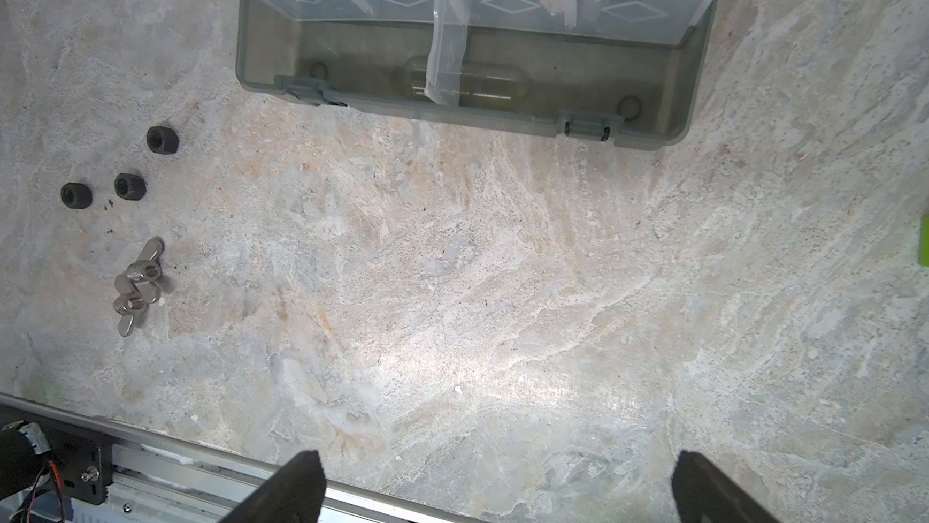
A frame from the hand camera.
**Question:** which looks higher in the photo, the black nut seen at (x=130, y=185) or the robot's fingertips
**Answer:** the black nut seen at (x=130, y=185)

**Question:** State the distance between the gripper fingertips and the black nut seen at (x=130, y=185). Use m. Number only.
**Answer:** 0.426

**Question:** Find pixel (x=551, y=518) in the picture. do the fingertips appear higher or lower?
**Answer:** higher

